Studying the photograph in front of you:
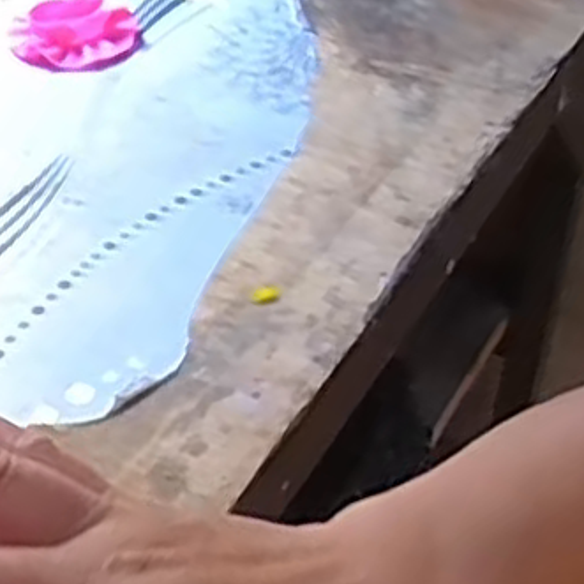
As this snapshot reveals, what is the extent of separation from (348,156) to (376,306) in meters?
0.116

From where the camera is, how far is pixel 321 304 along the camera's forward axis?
1.551 ft

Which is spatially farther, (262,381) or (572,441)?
(262,381)

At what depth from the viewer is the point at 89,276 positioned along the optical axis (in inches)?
19.16

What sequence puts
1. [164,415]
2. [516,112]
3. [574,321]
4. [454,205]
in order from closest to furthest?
[164,415], [454,205], [516,112], [574,321]

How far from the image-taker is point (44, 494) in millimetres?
239

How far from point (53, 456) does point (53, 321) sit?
19.9cm

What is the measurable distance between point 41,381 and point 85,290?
0.057 metres

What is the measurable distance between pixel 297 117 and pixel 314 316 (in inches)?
6.27

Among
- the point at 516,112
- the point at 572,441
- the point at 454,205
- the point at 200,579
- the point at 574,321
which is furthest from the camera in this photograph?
the point at 574,321

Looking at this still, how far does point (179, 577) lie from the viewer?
23.1 cm

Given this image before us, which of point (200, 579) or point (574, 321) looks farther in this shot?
point (574, 321)

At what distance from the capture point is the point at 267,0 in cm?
69.4

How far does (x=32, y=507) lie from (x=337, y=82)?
42.2 centimetres

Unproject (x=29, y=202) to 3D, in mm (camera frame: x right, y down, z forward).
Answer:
(-123, -42, 522)

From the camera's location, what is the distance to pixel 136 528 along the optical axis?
0.244 metres

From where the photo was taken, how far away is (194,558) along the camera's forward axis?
240 millimetres

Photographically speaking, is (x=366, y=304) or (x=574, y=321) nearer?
(x=366, y=304)

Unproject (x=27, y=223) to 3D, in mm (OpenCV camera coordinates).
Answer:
(-121, -32, 510)

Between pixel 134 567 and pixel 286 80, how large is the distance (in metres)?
0.426

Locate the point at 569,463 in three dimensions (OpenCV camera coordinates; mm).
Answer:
(78, 48, 313)

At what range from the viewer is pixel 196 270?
0.494 meters

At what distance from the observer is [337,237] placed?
0.508m
